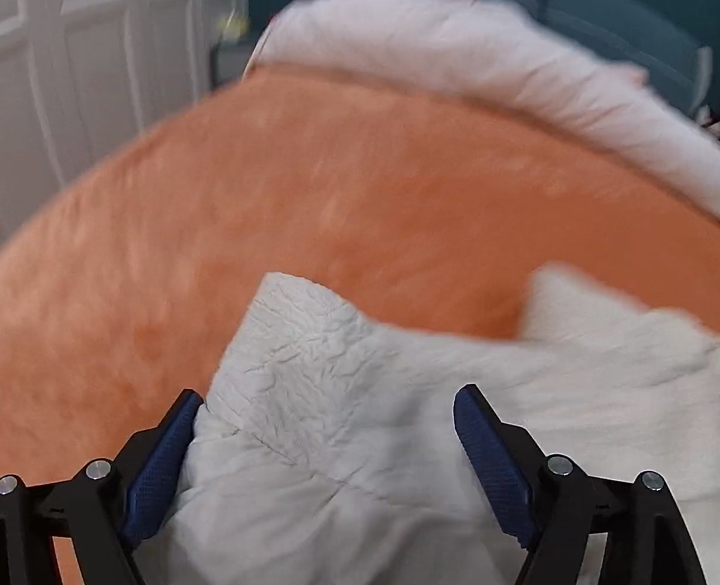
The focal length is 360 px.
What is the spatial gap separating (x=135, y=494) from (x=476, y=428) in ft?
0.303

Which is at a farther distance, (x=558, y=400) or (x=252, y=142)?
(x=252, y=142)

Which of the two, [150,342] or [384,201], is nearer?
[150,342]

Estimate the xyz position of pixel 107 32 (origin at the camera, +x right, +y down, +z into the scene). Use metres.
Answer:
(-0.730, -0.786, 0.664)

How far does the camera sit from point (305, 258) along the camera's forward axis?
0.245 meters

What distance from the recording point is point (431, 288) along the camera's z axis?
0.794 ft

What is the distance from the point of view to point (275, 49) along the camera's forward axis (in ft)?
2.100

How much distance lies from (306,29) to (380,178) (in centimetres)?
52.6

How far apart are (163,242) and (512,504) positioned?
0.263 m

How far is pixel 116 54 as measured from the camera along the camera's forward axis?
2.445 ft

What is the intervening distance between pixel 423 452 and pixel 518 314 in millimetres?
151

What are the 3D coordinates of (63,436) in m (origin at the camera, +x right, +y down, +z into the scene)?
(-0.151, 0.074, 0.128)

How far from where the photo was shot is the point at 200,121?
1.372 ft

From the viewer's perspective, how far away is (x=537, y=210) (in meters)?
0.348

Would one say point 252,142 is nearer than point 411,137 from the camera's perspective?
Yes

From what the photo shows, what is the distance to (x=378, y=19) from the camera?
0.574m

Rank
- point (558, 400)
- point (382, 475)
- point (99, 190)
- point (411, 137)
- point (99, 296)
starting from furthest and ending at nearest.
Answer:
point (411, 137) → point (99, 190) → point (99, 296) → point (558, 400) → point (382, 475)

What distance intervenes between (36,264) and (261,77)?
1.959 feet

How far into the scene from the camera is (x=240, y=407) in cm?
11.3

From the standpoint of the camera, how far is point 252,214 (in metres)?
0.274

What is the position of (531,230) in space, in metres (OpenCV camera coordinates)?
(0.164, -0.059, 0.316)

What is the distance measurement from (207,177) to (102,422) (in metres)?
0.245

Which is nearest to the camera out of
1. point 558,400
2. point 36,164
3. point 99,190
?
point 558,400
